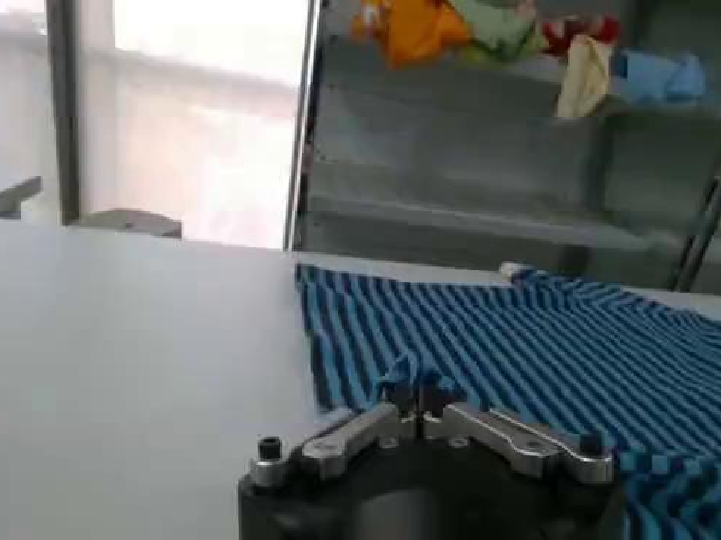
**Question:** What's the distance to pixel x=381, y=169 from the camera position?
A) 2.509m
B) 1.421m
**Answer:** B

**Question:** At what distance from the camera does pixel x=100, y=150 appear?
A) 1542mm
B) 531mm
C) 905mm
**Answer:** A

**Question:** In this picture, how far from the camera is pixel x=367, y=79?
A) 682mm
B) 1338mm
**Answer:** B

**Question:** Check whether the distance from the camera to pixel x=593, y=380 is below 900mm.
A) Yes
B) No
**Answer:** A

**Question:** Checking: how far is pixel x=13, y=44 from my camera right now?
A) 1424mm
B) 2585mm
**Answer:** A

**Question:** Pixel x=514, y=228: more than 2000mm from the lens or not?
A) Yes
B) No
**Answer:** B

